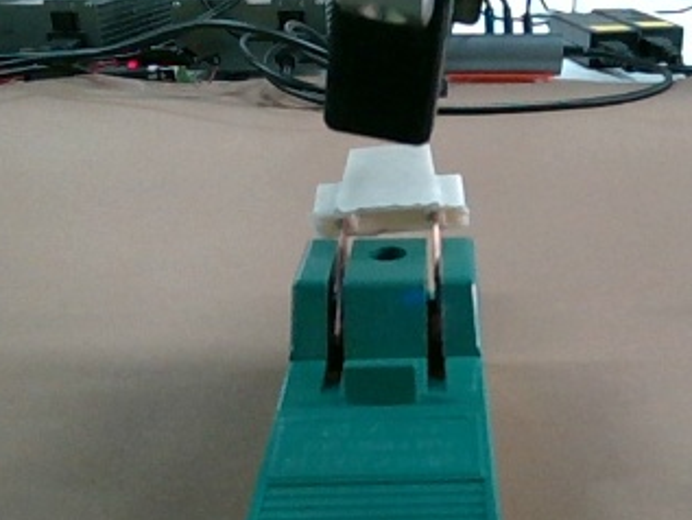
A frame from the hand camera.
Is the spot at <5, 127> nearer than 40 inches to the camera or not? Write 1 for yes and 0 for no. 1
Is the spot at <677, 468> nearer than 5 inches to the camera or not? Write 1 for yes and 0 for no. 0
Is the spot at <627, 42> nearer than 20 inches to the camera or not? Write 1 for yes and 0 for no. 0
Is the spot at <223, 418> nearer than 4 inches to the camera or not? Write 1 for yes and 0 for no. 0
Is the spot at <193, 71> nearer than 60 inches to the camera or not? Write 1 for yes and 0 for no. 1
